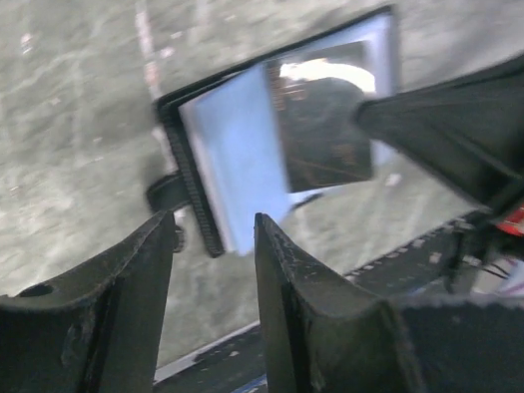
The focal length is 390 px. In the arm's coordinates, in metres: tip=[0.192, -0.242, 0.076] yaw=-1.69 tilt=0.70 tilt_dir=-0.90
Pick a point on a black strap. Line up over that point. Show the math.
Black strap: at (167, 195)
Going straight down, the gripper lands at: (168, 166)
Error right in the image ≈ -0.002 m
Error up in the image ≈ -0.015 m
Image right, in the arm's axes = (cos(yaw), sin(yaw)) = (cos(-1.69), sin(-1.69)) = (-0.119, -0.993)
Image up, in the arm's axes = (-sin(yaw), cos(yaw)) = (0.993, -0.119)
Move = error right × image right + error up × image up = -0.002 × (-0.119, -0.993) + (-0.015) × (0.993, -0.119) = (-0.015, 0.004) m
New position = tip + move = (0.192, -0.242) + (-0.015, 0.004) = (0.177, -0.238) m
Distance to move = √((-0.015)² + 0.004²) = 0.016 m
Lined up before the move (within 0.02 m)? 0.016 < 0.02, so yes
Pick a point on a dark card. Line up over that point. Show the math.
Dark card: at (317, 86)
Going straight down, the gripper lands at: (168, 166)
Error right in the image ≈ 0.085 m
Error up in the image ≈ 0.035 m
Image right, in the arm's axes = (cos(yaw), sin(yaw)) = (cos(-1.69), sin(-1.69)) = (-0.119, -0.993)
Image up, in the arm's axes = (-sin(yaw), cos(yaw)) = (0.993, -0.119)
Move = error right × image right + error up × image up = 0.085 × (-0.119, -0.993) + 0.035 × (0.993, -0.119) = (0.025, -0.089) m
New position = tip + move = (0.192, -0.242) + (0.025, -0.089) = (0.217, -0.331) m
Distance to move = √(0.025² + (-0.089)²) = 0.092 m
Lined up before the move (within 0.02 m)? 0.092 ≥ 0.02, so no
